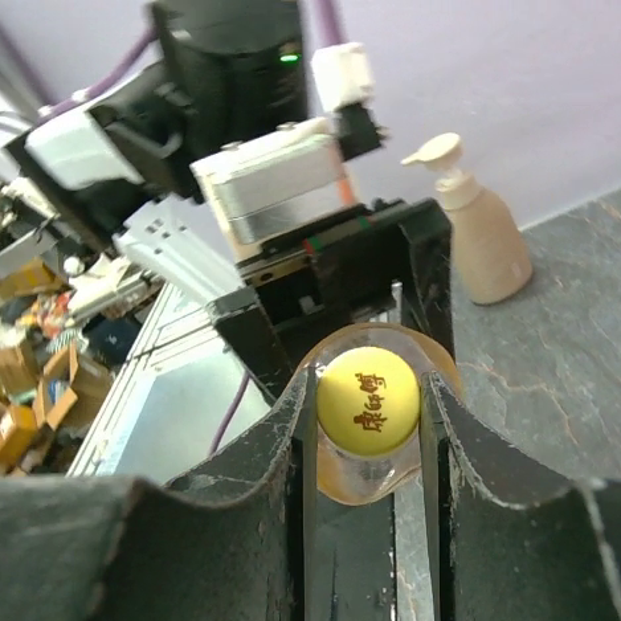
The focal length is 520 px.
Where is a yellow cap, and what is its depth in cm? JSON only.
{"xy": [368, 391], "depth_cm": 14.0}
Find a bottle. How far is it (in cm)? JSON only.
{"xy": [491, 261], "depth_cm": 60.0}
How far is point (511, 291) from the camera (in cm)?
62.9
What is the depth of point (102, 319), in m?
2.957
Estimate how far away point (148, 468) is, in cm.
74.6
